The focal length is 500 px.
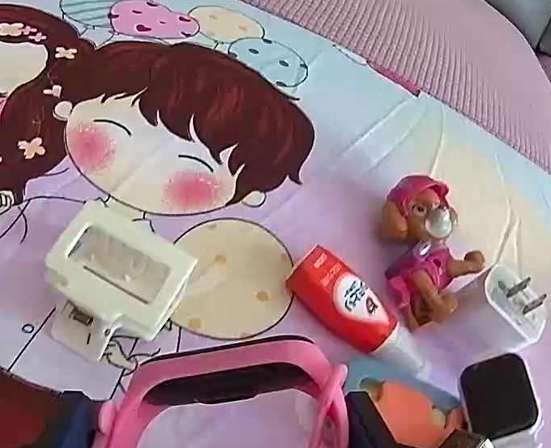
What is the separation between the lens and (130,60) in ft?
0.92

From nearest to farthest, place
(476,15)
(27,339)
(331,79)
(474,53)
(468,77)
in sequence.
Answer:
(27,339)
(331,79)
(468,77)
(474,53)
(476,15)

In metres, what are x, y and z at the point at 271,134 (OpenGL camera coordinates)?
(-0.001, 0.051, -0.284)

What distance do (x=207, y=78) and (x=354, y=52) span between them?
0.612ft

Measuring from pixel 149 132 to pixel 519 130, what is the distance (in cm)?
39.7

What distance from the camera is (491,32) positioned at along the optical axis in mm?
638

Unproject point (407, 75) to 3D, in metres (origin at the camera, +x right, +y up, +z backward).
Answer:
(0.127, 0.140, -0.445)

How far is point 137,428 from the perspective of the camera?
10.7cm

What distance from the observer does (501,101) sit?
19.03 inches

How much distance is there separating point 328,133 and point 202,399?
224 mm

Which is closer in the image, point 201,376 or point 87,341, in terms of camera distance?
point 201,376

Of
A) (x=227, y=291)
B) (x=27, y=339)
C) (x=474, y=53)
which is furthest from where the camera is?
(x=474, y=53)

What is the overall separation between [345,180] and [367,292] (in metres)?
0.08

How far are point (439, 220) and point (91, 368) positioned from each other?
0.18 m

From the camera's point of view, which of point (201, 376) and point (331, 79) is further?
point (331, 79)

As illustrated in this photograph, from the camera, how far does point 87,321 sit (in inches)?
6.55

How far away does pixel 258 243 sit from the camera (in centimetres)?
23.7

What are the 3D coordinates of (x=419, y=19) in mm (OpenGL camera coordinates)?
(171, 238, -528)

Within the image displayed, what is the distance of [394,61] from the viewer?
1.473 ft

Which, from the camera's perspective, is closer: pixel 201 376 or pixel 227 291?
pixel 201 376

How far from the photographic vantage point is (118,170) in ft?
0.76

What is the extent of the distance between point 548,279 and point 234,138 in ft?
0.76

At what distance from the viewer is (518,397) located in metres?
0.19
